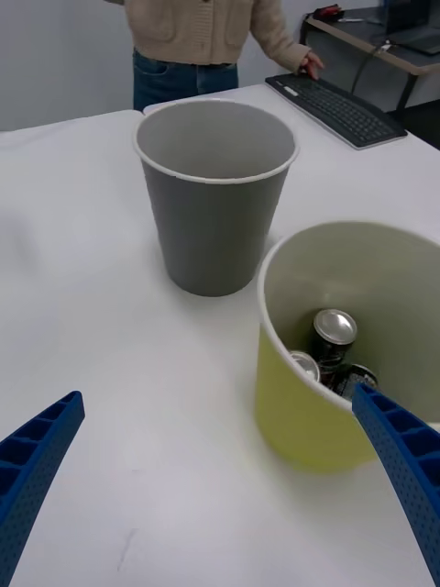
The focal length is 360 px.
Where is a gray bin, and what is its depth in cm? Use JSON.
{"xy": [216, 228], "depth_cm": 44.5}
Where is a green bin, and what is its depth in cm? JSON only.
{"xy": [302, 412], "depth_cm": 28.4}
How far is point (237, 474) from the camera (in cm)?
40.9
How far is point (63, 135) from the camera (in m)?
0.85
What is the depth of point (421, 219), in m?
0.71
